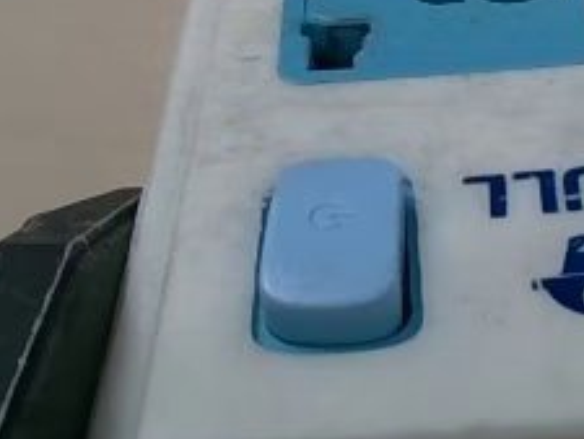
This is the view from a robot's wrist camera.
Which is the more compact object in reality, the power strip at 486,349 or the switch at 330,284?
The switch.
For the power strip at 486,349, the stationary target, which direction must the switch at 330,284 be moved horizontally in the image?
Right.
